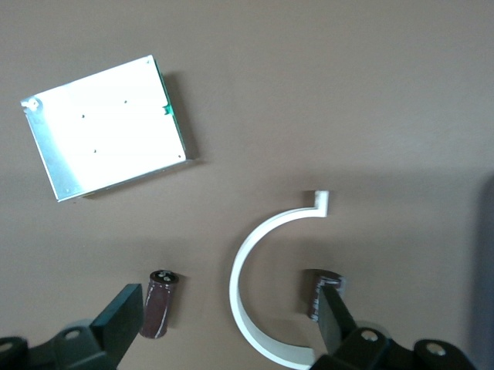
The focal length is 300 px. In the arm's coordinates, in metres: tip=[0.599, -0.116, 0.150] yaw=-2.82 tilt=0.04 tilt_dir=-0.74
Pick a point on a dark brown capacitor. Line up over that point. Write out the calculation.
Dark brown capacitor: at (323, 277)
Spot straight below the gripper: (242, 242)
Offset right in the picture ≈ 0.079 m
Offset up in the picture ≈ -0.035 m
Picture right, in the arm's axes = (cos(yaw), sin(yaw)) = (cos(-2.82), sin(-2.82)) = (-0.949, -0.316)
Picture up, in the arm's axes = (-sin(yaw), cos(yaw)) = (0.316, -0.949)
Move = offset right × picture right + offset up × picture up = 0.079 × (-0.949, -0.316) + (-0.035) × (0.316, -0.949) = (-0.086, 0.008) m
Target = tip + move = (0.599, -0.116) + (-0.086, 0.008) = (0.513, -0.108) m
Length of the move = √((-0.086)² + 0.008²) = 0.086 m
Lined up already (within 0.02 m)? 0.086 ≥ 0.02, so no
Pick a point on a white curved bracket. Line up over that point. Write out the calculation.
White curved bracket: at (287, 354)
Spot straight below the gripper: (242, 242)
Offset right in the picture ≈ 0.044 m
Offset up in the picture ≈ -0.120 m
Picture right, in the arm's axes = (cos(yaw), sin(yaw)) = (cos(-2.82), sin(-2.82)) = (-0.949, -0.316)
Picture up, in the arm's axes = (-sin(yaw), cos(yaw)) = (0.316, -0.949)
Move = offset right × picture right + offset up × picture up = 0.044 × (-0.949, -0.316) + (-0.120) × (0.316, -0.949) = (-0.080, 0.100) m
Target = tip + move = (0.599, -0.116) + (-0.080, 0.100) = (0.519, -0.016) m
Length of the move = √((-0.080)² + 0.100²) = 0.128 m
Lined up already (within 0.02 m)? 0.128 ≥ 0.02, so no
